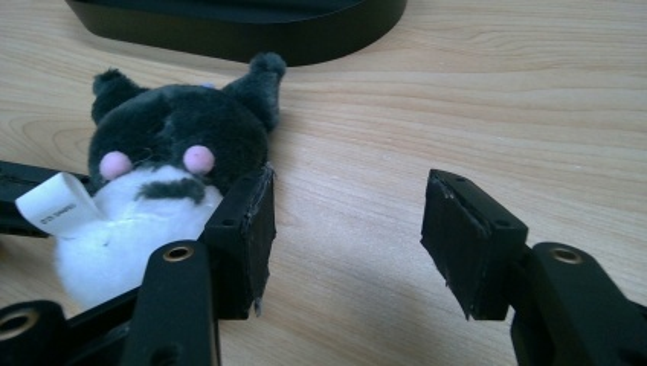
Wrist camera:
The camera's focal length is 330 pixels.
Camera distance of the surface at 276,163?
16.8 cm
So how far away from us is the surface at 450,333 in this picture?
11.5 cm
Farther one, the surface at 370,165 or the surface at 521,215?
The surface at 370,165
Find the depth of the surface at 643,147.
14.7 cm
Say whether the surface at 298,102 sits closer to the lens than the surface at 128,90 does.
No
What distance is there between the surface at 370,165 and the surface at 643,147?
12.1 cm
